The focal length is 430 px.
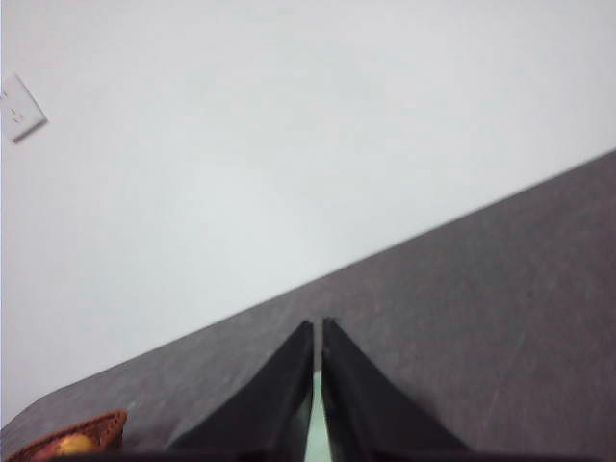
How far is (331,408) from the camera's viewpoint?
9.8cm

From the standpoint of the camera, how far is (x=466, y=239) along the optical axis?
638 millimetres

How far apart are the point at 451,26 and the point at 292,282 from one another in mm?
499

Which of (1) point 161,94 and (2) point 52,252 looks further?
(2) point 52,252

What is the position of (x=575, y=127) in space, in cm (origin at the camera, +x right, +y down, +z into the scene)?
(39.2, -15.5, 66.4)

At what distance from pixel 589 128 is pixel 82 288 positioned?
95.7 cm

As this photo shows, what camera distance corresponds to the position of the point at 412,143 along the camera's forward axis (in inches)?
27.85

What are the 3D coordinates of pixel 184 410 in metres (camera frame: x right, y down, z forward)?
(-0.177, 0.242, 0.587)

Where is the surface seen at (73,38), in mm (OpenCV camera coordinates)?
(-412, -325, 742)

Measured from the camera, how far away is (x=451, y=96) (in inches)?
26.67

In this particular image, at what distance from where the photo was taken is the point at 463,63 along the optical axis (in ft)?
2.167

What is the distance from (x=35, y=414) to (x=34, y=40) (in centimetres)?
72.1

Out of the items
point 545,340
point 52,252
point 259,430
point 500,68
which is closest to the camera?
point 259,430

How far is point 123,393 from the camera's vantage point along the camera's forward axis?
755 millimetres

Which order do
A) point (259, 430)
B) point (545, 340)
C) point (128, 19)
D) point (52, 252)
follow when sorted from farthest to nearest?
point (52, 252)
point (128, 19)
point (545, 340)
point (259, 430)

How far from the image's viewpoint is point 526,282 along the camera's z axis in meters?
0.468

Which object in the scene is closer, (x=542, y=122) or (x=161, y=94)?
(x=542, y=122)

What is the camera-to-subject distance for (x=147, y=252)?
0.844 m

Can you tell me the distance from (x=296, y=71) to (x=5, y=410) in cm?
102.3

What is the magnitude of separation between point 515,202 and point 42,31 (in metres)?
0.834

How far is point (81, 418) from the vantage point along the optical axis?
747 millimetres

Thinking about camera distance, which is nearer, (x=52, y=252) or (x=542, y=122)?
(x=542, y=122)

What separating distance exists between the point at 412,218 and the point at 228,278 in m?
0.362
